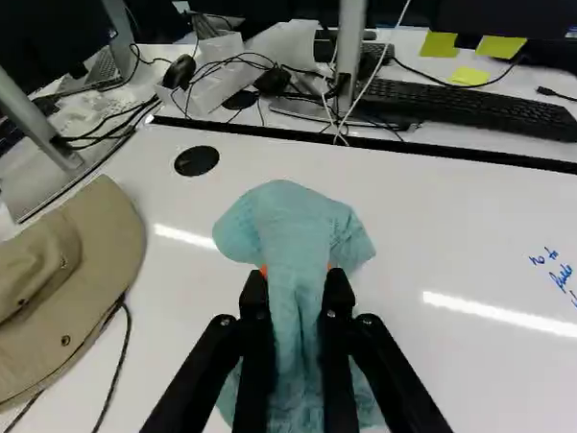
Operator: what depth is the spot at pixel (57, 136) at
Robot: around 475 millimetres
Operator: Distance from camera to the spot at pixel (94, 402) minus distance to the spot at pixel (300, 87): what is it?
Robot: around -324 millimetres
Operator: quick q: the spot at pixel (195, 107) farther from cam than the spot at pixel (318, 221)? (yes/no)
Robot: yes
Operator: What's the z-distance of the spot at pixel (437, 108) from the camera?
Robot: around 442 millimetres
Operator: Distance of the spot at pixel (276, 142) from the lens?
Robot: around 468 millimetres
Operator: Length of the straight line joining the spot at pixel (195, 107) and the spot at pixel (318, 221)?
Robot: around 486 millimetres
